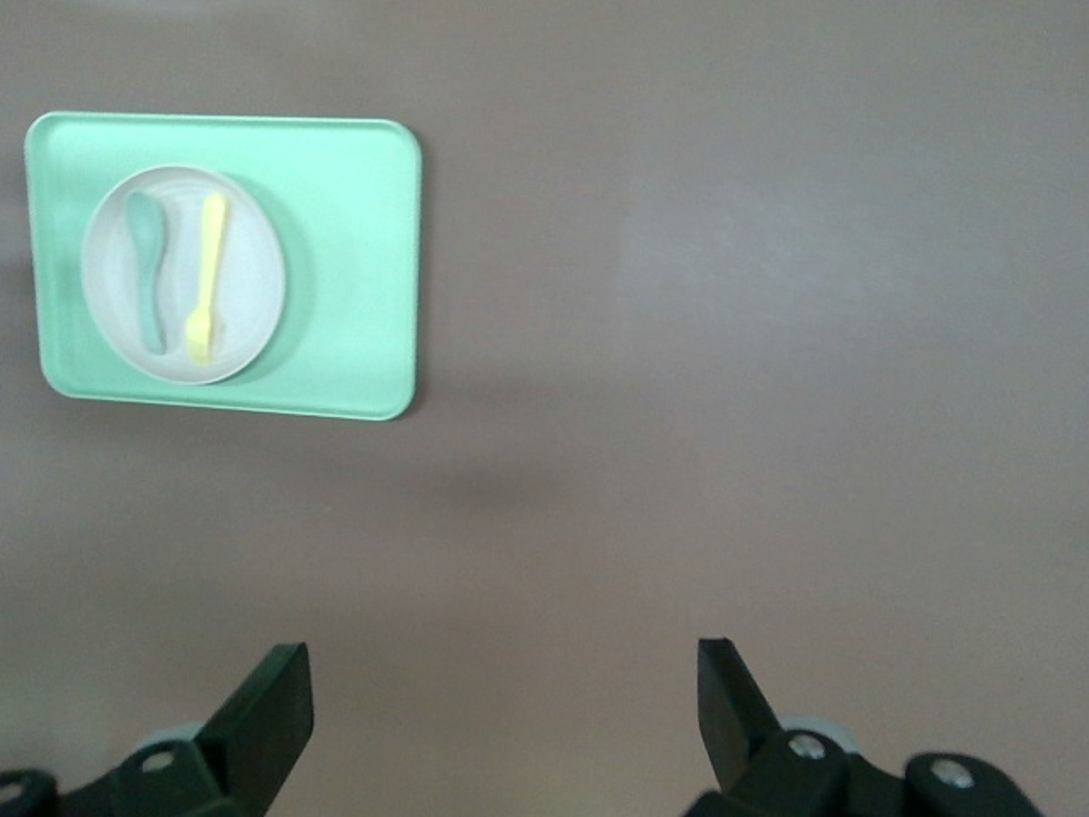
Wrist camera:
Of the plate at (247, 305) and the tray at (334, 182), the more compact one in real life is the plate.
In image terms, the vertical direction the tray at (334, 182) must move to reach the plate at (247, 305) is down.
